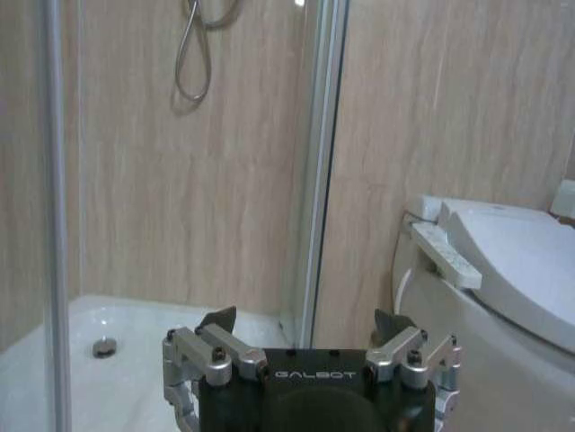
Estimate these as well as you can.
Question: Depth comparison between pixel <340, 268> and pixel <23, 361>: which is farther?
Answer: Pixel <340, 268>.

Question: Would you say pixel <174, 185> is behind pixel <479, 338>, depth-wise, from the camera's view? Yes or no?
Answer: Yes.

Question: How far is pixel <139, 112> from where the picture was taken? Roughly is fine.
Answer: Around 43 inches.

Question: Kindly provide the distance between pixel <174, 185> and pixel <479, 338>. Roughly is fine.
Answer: Around 42 inches.

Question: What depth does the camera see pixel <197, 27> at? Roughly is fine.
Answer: Around 42 inches.

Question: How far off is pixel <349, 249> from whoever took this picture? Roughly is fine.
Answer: Around 48 inches.

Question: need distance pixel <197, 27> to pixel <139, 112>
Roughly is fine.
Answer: Around 13 inches.

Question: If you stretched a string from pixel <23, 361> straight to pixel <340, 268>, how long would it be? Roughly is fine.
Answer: Around 42 inches.

